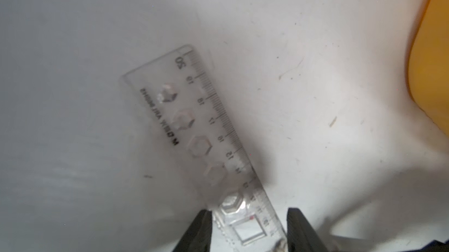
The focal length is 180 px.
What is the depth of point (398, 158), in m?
0.152
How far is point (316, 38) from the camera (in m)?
0.098
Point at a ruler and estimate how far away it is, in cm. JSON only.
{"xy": [172, 87], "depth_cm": 7.6}
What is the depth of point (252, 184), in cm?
10.0
